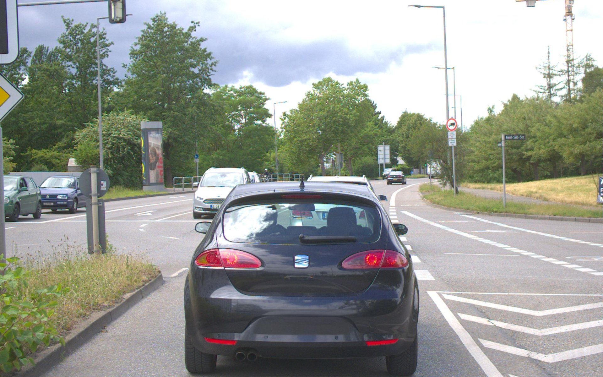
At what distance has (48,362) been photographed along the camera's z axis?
8133 millimetres

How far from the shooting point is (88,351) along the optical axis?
360 inches

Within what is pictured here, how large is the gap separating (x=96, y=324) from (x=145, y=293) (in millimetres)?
2503

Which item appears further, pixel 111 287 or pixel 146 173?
pixel 146 173

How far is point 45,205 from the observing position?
35347 mm

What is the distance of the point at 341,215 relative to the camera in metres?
8.82

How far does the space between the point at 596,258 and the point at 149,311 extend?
10447 mm

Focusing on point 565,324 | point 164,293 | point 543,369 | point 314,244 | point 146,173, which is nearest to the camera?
point 314,244

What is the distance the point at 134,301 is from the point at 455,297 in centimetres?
413

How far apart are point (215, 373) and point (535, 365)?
9.28 feet

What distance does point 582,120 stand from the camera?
201 feet

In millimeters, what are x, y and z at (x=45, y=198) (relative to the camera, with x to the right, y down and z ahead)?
(-8359, 462, 35365)

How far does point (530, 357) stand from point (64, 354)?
387 cm

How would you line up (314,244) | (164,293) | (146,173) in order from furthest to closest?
(146,173), (164,293), (314,244)

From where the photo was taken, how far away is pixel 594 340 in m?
10.1

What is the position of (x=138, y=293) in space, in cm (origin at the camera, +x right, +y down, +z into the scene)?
(-188, 126, 1253)

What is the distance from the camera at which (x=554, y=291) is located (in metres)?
14.2

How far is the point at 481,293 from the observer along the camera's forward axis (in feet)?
45.6

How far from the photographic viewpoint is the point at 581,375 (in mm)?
8367

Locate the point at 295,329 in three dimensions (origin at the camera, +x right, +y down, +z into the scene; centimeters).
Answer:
(-3, 95, 711)

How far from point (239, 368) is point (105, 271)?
621 centimetres

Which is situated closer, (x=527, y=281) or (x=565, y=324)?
(x=565, y=324)

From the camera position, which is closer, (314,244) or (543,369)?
(314,244)
